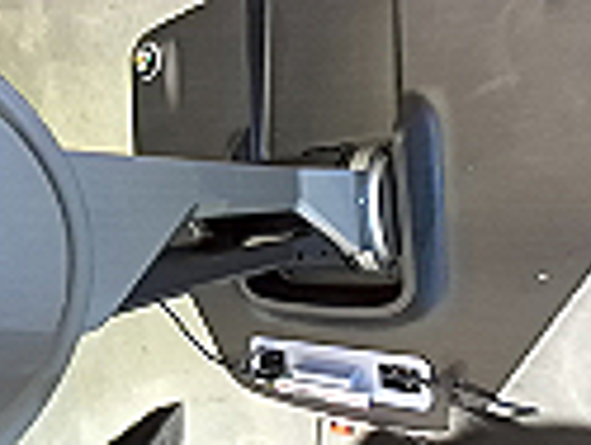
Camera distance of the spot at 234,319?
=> 562 millimetres from the camera.
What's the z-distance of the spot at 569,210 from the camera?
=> The camera is 377 millimetres from the spot at 569,210.
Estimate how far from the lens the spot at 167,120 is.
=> That's 616 millimetres.
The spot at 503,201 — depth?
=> Estimated at 396 millimetres.
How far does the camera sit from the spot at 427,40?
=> It's 420 millimetres away.
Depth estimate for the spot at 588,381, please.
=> Close to 618 millimetres.
